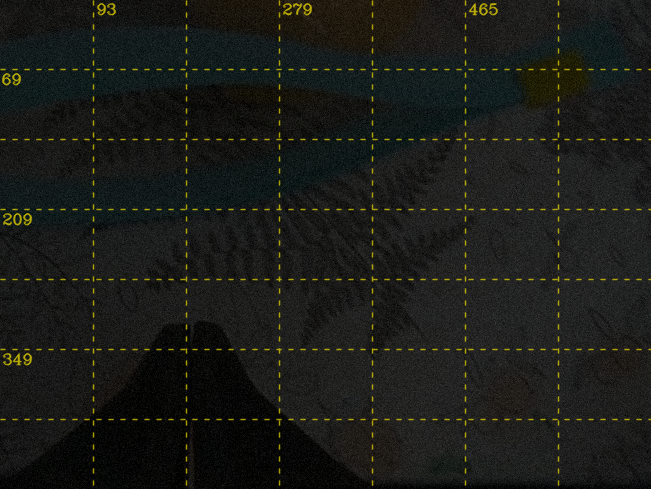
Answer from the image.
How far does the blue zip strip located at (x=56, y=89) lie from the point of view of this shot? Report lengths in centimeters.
15.9 cm.
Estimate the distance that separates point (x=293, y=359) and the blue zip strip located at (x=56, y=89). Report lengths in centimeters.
10.1 cm.
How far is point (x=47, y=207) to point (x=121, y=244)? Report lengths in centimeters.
2.2 cm.
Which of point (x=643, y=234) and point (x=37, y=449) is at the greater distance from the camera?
Point (x=643, y=234).
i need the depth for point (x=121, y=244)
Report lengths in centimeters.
21.5 cm.
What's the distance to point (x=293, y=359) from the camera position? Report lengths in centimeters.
22.2 cm.
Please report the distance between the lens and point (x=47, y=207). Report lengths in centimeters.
21.0 cm.
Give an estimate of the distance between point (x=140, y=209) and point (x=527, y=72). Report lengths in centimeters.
10.4 cm.
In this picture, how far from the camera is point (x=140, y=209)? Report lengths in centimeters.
21.5 cm.
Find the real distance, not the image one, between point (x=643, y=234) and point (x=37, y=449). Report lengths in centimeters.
18.2 cm.
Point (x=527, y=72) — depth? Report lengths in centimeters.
19.8 cm.
